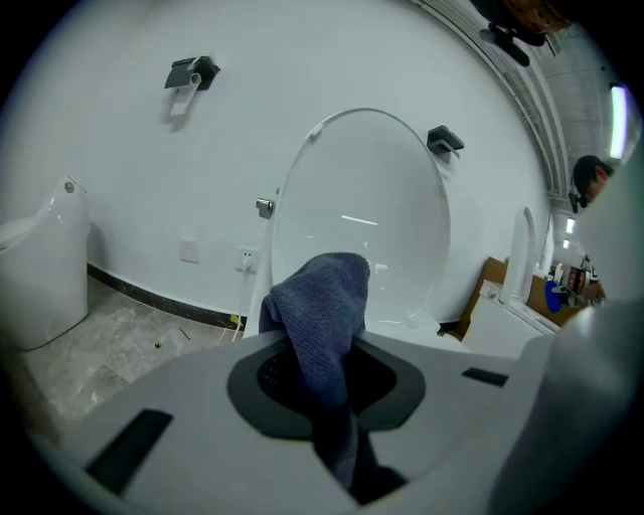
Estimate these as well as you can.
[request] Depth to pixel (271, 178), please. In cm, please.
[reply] 47.3 centimeters
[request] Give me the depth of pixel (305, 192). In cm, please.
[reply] 21.1 centimeters
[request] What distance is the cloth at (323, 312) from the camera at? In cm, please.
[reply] 8.0 centimeters
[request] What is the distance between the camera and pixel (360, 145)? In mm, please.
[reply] 226 millimeters
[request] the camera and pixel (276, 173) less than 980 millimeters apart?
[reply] yes
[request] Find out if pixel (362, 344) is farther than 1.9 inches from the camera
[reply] yes
